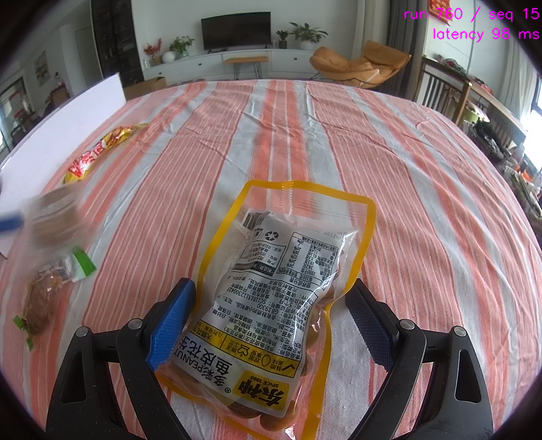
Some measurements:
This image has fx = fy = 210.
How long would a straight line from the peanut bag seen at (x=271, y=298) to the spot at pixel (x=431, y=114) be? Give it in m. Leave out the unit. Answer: 0.572
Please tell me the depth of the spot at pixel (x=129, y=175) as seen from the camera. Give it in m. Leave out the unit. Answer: 0.195
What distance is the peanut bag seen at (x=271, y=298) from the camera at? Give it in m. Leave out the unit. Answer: 0.090
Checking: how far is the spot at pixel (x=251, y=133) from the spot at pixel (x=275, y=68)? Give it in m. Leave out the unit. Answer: 2.559
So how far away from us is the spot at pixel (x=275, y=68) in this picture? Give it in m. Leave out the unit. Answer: 2.045
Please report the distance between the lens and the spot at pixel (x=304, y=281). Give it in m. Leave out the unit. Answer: 0.093
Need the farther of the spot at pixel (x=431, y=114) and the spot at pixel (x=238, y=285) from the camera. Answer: spot at pixel (x=431, y=114)
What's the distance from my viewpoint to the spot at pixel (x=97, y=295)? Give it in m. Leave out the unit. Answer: 0.112
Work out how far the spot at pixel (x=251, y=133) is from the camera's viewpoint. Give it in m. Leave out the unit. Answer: 0.231
